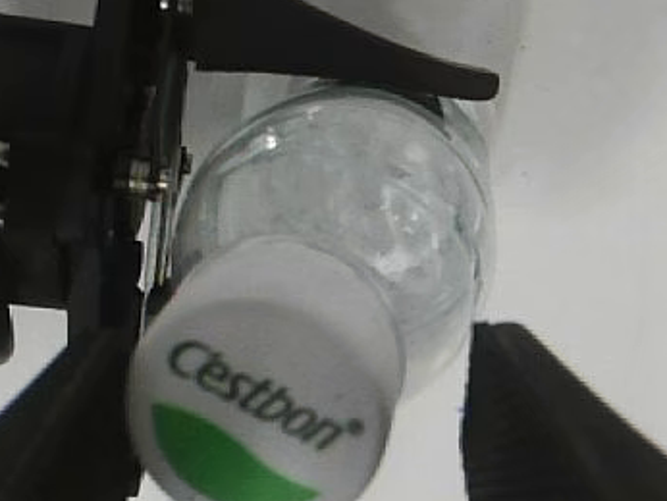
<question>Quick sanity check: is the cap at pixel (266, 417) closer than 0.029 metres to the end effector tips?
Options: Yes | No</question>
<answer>Yes</answer>
